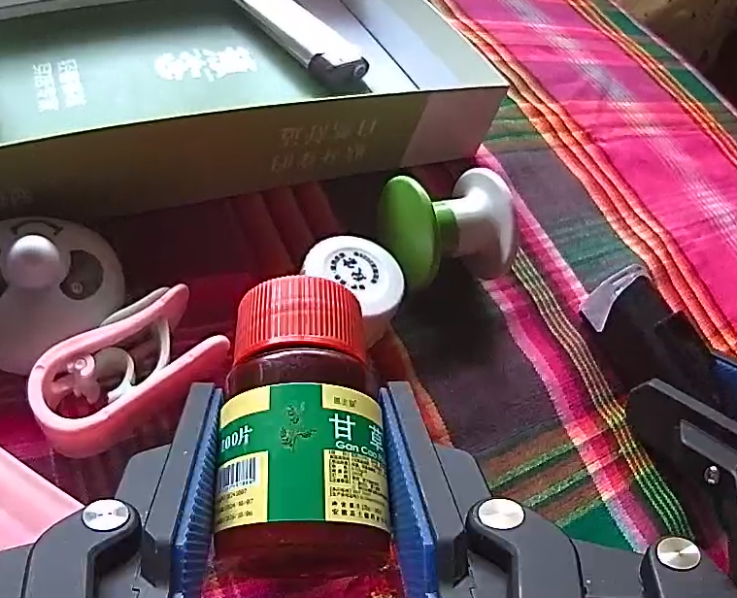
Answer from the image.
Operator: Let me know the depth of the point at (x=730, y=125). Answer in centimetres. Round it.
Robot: ~33 centimetres
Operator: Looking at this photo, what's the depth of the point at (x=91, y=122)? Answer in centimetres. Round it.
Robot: ~18 centimetres
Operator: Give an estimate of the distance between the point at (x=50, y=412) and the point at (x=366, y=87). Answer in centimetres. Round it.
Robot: ~18 centimetres
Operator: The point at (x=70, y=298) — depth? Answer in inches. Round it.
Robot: ~5 inches
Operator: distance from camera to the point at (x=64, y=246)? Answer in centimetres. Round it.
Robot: ~13 centimetres
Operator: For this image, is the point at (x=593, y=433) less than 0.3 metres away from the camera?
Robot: yes
